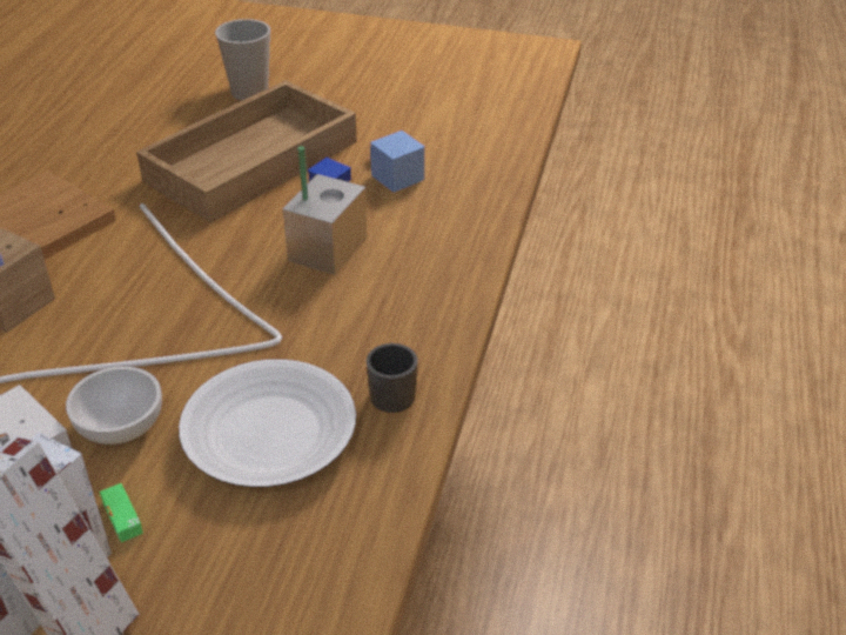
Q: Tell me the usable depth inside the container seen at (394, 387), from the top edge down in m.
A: 0.042
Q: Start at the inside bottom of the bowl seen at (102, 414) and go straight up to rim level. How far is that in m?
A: 0.033
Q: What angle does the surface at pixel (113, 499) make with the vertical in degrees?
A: 90
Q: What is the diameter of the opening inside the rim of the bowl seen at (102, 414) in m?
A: 0.079
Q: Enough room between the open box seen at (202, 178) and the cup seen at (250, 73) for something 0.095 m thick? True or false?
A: False.
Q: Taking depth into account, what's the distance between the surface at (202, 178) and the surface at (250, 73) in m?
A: 0.216
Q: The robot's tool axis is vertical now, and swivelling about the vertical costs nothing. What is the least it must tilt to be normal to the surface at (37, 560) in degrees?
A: 72
